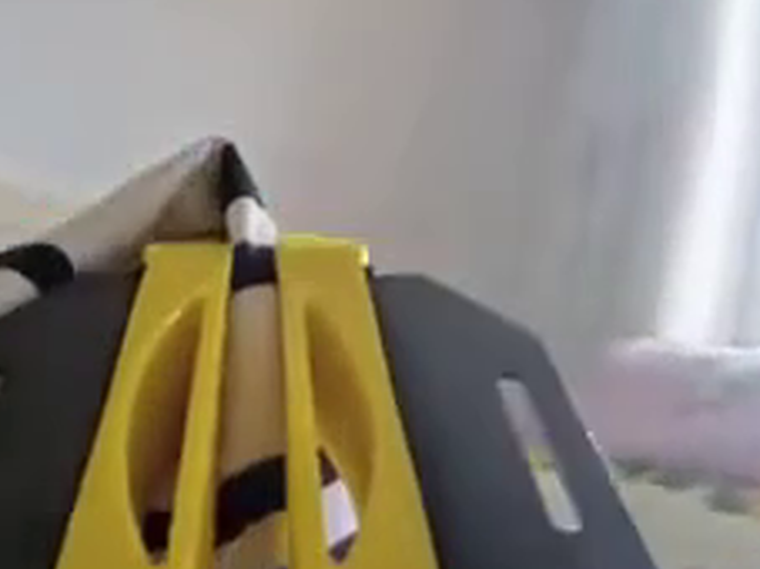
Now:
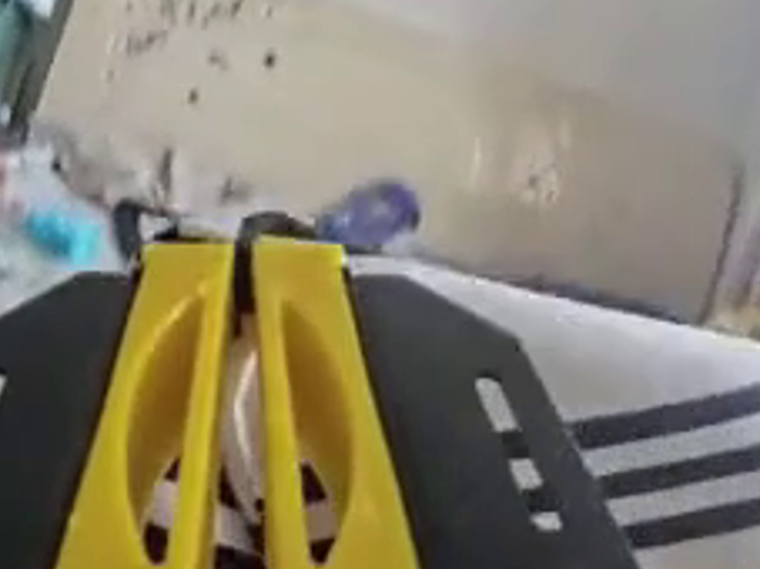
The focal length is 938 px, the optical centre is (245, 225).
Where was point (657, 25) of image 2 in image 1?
[418, 214]
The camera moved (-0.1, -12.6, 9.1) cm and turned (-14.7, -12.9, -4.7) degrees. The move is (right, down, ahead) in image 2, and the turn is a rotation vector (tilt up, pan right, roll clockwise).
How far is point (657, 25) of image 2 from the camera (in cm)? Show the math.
Match in image 1: (418, 214)
Lens distortion: too large to triangulate
Depth by eye ≈ 332.3 cm
